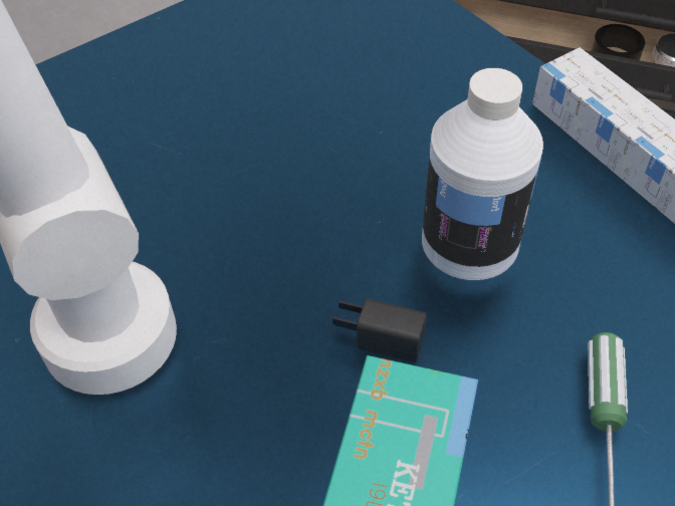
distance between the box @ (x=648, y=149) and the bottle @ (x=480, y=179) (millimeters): 168
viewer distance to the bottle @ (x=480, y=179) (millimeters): 497
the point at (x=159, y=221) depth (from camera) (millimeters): 611
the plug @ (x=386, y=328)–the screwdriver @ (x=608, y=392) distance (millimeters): 136
